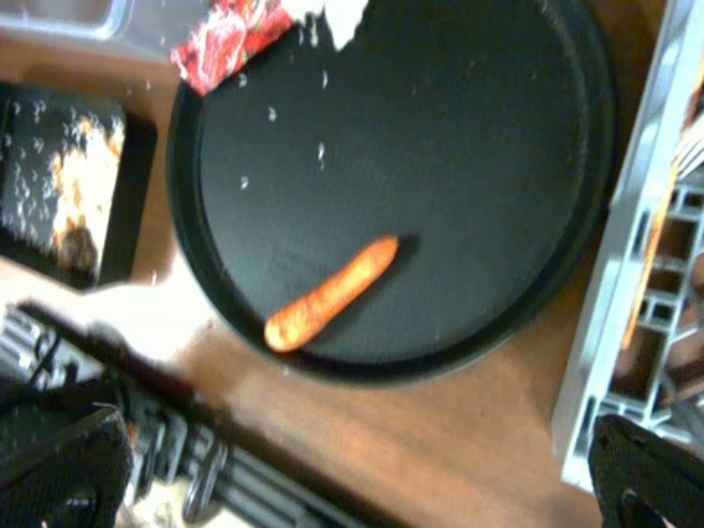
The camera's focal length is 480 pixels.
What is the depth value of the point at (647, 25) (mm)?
298mm
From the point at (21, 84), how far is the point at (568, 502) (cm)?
66.0cm
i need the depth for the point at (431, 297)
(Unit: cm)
35.2cm
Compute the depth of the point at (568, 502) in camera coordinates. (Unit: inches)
12.5in
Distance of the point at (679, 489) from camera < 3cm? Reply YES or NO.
NO
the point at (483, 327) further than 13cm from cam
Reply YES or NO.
YES
